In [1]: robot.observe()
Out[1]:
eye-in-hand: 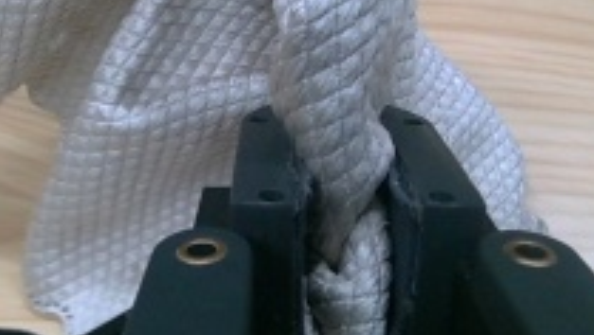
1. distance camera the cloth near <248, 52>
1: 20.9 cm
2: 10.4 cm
2
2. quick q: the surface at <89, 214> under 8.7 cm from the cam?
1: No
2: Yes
1
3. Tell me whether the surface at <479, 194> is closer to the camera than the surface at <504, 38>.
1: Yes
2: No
1
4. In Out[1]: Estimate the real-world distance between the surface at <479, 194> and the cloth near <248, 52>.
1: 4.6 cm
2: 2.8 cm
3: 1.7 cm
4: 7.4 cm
1
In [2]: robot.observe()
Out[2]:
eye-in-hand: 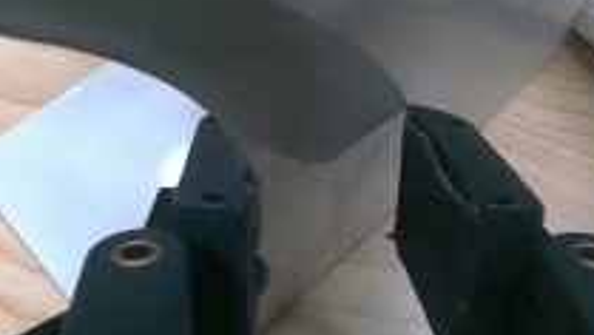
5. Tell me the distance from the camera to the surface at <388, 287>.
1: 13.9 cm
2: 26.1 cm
1
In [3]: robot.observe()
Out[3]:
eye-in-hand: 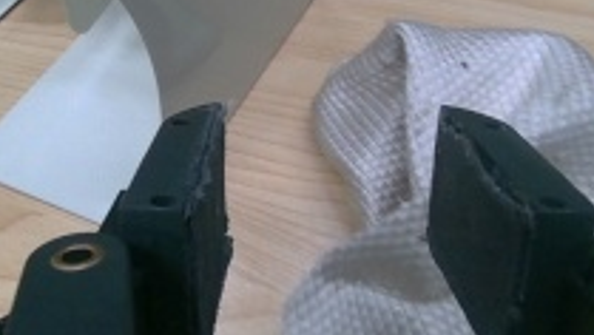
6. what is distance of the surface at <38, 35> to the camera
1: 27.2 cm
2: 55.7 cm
1
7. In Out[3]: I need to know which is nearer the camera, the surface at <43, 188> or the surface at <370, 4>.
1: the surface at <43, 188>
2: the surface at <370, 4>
1
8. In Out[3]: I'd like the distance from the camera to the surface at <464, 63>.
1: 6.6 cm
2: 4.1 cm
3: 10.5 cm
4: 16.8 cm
4
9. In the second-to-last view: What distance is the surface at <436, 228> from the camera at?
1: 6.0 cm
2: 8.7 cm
2
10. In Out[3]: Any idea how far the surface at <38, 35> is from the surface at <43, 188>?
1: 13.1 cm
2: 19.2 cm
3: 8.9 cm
3
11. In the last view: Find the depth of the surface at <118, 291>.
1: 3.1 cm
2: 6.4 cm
2
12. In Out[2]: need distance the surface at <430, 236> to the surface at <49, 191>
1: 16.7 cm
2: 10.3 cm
2
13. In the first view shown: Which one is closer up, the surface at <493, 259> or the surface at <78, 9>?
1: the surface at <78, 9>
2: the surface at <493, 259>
2
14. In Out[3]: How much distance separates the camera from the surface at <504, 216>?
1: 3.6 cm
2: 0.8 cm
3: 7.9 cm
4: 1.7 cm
3
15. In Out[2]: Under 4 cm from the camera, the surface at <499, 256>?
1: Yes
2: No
2
